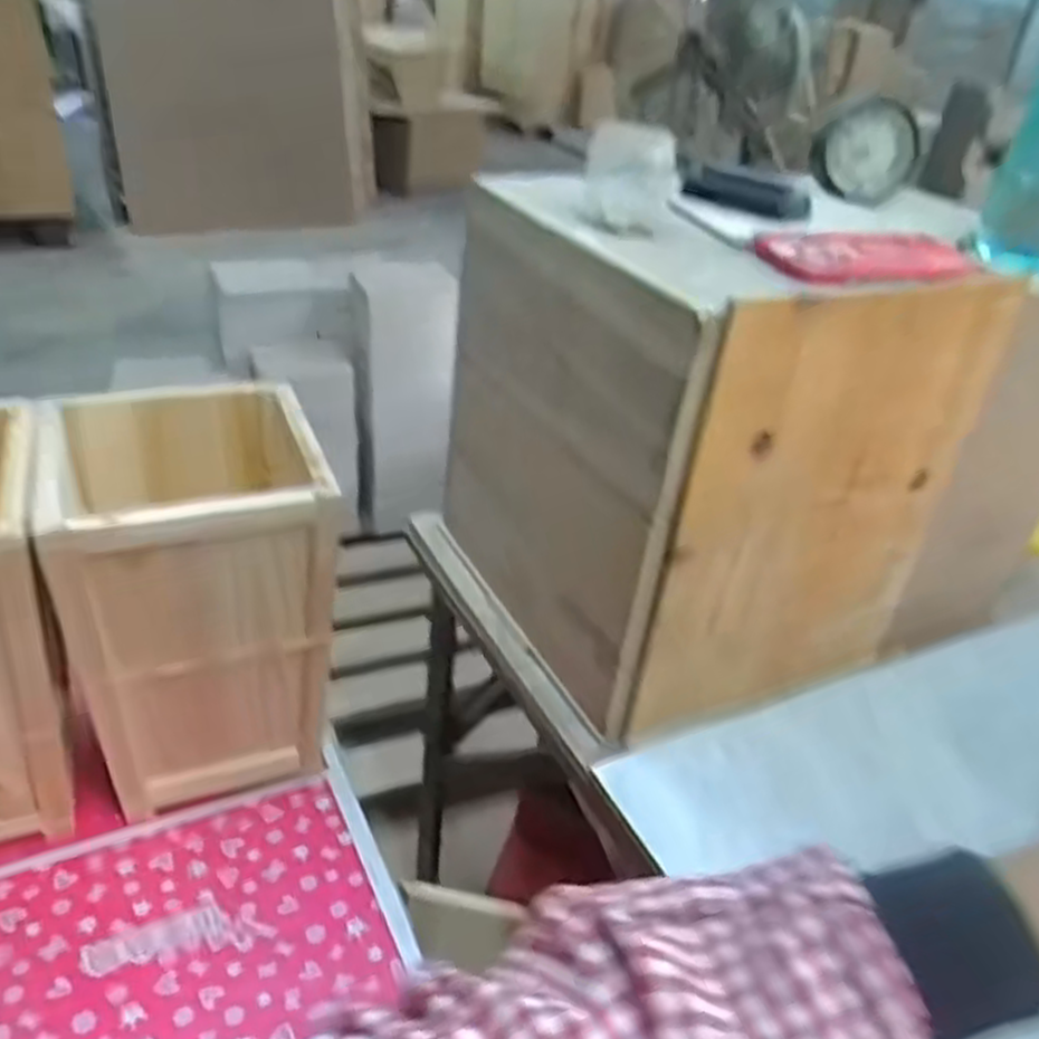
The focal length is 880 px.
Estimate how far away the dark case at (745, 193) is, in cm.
73.8
